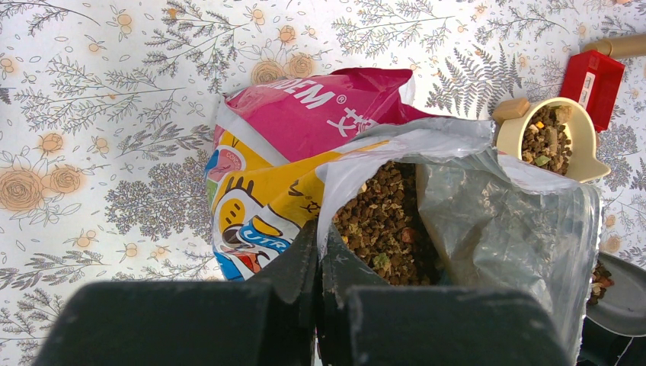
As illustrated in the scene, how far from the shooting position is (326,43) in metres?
0.392

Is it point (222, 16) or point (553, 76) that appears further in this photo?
point (553, 76)

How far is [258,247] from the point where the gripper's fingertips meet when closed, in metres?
0.051

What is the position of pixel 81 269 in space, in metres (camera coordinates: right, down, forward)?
(-0.260, 0.088, 0.345)

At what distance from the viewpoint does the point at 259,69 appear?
1.231 feet

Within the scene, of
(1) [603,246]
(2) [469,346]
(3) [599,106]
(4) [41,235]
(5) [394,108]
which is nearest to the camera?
(2) [469,346]

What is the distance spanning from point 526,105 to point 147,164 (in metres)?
0.457

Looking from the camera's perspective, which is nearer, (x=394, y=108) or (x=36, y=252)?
(x=394, y=108)

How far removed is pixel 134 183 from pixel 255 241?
24.3cm

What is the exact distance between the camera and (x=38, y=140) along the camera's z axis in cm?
32.8

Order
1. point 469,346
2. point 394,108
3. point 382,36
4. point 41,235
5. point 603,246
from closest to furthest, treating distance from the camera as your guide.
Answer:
point 469,346 → point 394,108 → point 41,235 → point 382,36 → point 603,246

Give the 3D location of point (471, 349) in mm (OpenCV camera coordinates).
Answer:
(14, 15, 30)

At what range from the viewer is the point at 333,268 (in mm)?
90

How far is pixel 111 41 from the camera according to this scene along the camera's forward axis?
33.7cm

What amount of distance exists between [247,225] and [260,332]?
0.147 m

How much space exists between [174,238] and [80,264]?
0.098 meters

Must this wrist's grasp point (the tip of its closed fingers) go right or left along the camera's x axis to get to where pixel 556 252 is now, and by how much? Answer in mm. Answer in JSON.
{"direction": "right", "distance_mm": 142}

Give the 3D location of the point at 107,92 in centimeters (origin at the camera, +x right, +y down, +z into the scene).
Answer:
(-22.7, -9.8, 34.0)

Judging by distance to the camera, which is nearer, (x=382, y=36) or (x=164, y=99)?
(x=164, y=99)

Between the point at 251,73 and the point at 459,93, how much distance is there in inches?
10.78

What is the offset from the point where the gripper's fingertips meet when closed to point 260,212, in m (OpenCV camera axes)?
(-0.031, -0.006, 0.019)

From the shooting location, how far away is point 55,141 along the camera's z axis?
331 millimetres

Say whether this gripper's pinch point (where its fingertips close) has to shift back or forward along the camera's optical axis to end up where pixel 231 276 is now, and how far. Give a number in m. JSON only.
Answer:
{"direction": "forward", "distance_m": 0.088}

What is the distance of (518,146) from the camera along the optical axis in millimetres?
403

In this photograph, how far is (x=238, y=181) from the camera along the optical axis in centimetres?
19.2

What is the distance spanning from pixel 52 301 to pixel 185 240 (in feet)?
0.475

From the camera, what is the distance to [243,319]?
3.2 centimetres
